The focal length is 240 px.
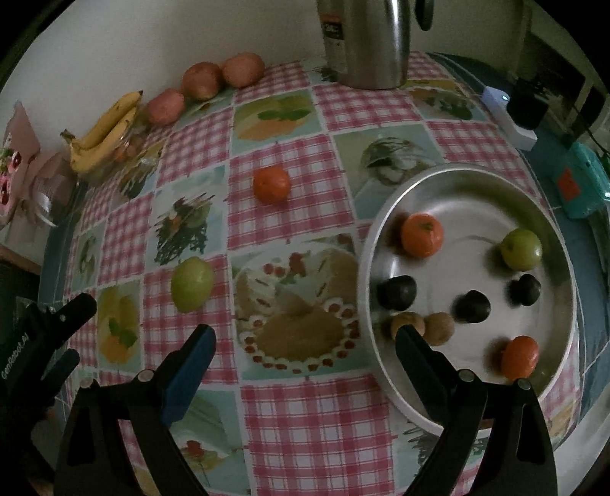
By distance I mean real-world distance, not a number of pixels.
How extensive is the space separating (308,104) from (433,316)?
0.948 feet

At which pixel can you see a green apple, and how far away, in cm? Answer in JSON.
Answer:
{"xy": [192, 284], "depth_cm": 18.2}

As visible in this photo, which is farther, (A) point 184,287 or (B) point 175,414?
(A) point 184,287

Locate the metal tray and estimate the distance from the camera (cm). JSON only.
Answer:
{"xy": [472, 179], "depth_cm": 16.6}

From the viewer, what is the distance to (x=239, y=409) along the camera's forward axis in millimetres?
171

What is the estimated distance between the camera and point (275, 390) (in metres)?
0.173

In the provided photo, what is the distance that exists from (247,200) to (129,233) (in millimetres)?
191

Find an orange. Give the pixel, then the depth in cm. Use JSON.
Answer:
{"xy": [271, 184], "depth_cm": 19.9}

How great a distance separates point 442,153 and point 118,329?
0.444 m

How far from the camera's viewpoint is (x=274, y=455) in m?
0.149

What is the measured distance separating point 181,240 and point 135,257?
0.083 m

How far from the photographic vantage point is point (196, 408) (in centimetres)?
17.6

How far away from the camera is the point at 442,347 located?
0.157 metres

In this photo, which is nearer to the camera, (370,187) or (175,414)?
(175,414)

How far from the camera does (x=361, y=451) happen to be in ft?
0.457

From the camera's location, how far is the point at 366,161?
0.719ft

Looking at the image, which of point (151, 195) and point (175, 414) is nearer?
point (175, 414)

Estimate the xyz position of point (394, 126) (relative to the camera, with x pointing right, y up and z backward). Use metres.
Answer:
(0.107, 0.160, -0.226)

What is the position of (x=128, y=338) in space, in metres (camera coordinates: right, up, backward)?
(-0.213, -0.093, -0.214)

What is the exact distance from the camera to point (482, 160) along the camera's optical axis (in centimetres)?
19.4
